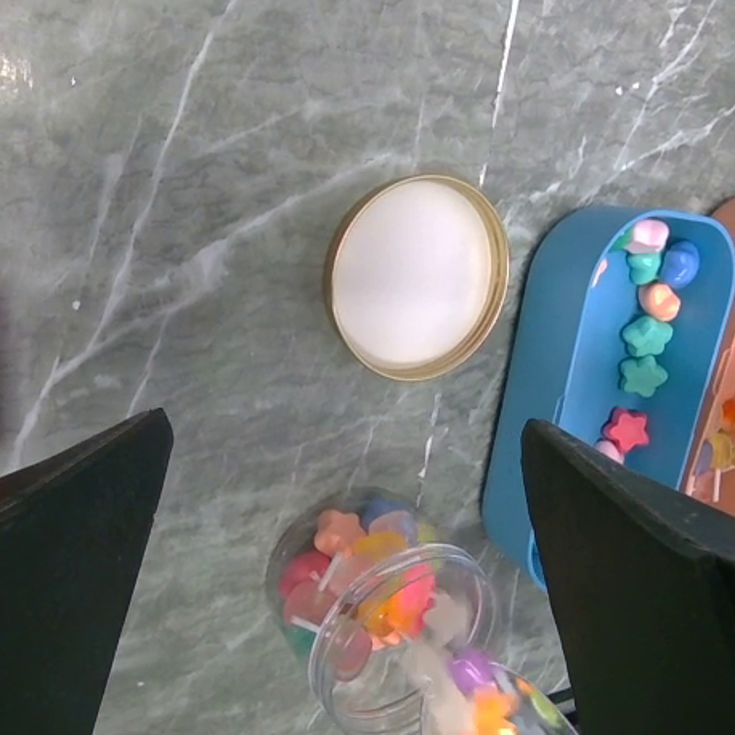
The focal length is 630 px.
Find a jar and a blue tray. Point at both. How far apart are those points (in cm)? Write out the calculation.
Jar: pixel (360, 570), depth ~ 24.6 cm
Blue tray: pixel (578, 302), depth ~ 26.1 cm
Gap across the image ~ 14.0 cm
Depth gap = 26.1 - 24.6 = 1.5 cm
Total distance = sqrt(gap across the image**2 + depth gap**2) = sqrt(14.0**2 + 1.5**2) = 14.1 cm
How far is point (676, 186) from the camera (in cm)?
32.6
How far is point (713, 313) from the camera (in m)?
0.309
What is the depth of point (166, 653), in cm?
26.5
